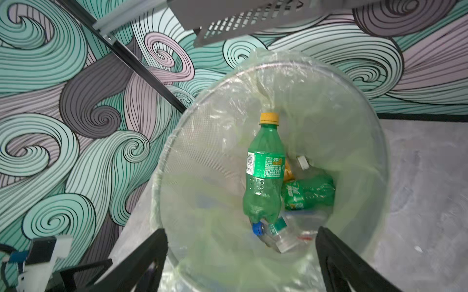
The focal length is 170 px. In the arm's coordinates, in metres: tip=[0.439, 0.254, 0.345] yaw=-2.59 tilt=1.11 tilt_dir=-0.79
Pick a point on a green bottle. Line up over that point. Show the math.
Green bottle: at (264, 171)
Going straight down, the gripper lands at: (305, 254)
Gap right in the image ~ -0.013 m
Gap up in the image ~ 0.090 m
Image right, in the arm's axes = (cos(yaw), sin(yaw)) = (cos(-2.59), sin(-2.59)) = (-0.852, -0.524)
Image up, in the arm's axes = (-sin(yaw), cos(yaw)) = (0.524, -0.852)
Move = gap right * image right + gap up * image up = -0.013 * (-0.852, -0.524) + 0.090 * (0.524, -0.852) = (0.058, -0.070) m
New position = tip + move = (0.439, 0.254) + (0.058, -0.070) = (0.497, 0.184) m
Length of the move = sqrt(0.058**2 + (-0.070)**2) = 0.091 m
Lined up already (within 0.02 m)? 0.091 >= 0.02, so no
